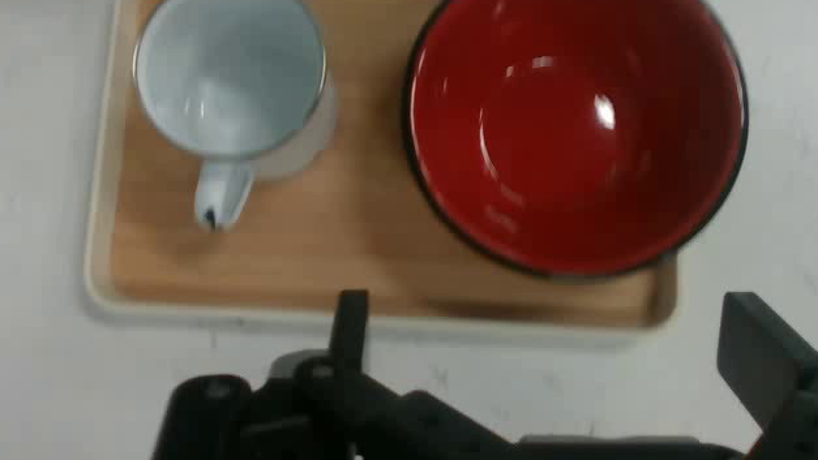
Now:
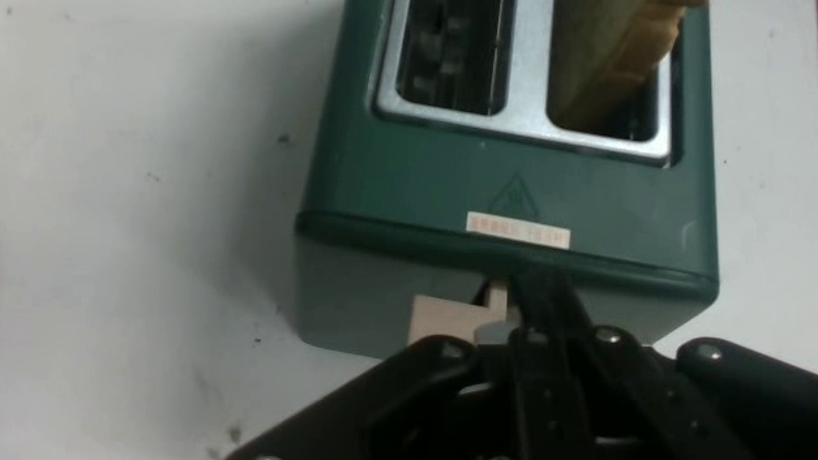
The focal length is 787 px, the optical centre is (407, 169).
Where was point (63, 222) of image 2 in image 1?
out of view
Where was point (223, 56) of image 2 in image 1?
out of view
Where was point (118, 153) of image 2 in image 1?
out of view
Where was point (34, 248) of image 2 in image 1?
out of view
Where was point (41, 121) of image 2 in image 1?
out of view
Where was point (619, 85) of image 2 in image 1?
out of view
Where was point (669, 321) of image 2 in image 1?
out of view
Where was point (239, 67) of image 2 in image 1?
out of view
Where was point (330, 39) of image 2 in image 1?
out of view
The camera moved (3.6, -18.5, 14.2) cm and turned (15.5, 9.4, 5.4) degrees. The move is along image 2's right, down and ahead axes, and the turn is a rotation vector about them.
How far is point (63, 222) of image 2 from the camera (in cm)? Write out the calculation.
Same point in image 1: out of view, so can't triangulate
Estimated depth ≈ 37.9 cm
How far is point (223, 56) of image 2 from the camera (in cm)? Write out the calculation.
Same point in image 1: out of view, so can't triangulate
Estimated depth ≈ 42.6 cm
